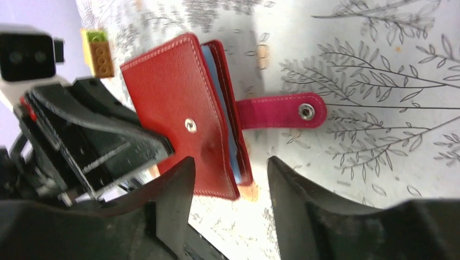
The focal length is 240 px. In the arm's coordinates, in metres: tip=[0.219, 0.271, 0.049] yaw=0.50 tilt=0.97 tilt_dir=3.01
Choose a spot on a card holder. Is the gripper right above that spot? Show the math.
Card holder: pixel (176, 77)
Spot straight below the gripper: (230, 161)
Error right in the image ≈ -0.029 m
Error up in the image ≈ 0.051 m
Image right, in the arm's axes = (cos(yaw), sin(yaw)) = (cos(0.50), sin(0.50)) = (0.878, 0.479)
Image up, in the arm's axes = (-sin(yaw), cos(yaw)) = (-0.479, 0.878)
Move = error right × image right + error up × image up = -0.029 × (0.878, 0.479) + 0.051 × (-0.479, 0.878) = (-0.050, 0.031) m
Goal = tip + move = (0.219, 0.271) + (-0.050, 0.031) = (0.169, 0.302) m
Distance to move = √((-0.050)² + 0.031²) = 0.059 m
Lined up (within 0.02 m)? 0.059 ≥ 0.02, so no
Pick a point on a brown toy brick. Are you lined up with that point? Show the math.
Brown toy brick: pixel (100, 49)
Spot straight below the gripper: (230, 161)
Error right in the image ≈ -0.379 m
Error up in the image ≈ 0.063 m
Image right, in the arm's axes = (cos(yaw), sin(yaw)) = (cos(0.50), sin(0.50)) = (0.878, 0.479)
Image up, in the arm's axes = (-sin(yaw), cos(yaw)) = (-0.479, 0.878)
Move = error right × image right + error up × image up = -0.379 × (0.878, 0.479) + 0.063 × (-0.479, 0.878) = (-0.363, -0.126) m
Goal = tip + move = (0.219, 0.271) + (-0.363, -0.126) = (-0.144, 0.145) m
Distance to move = √((-0.363)² + (-0.126)²) = 0.384 m
Lined up (within 0.02 m)? 0.384 ≥ 0.02, so no
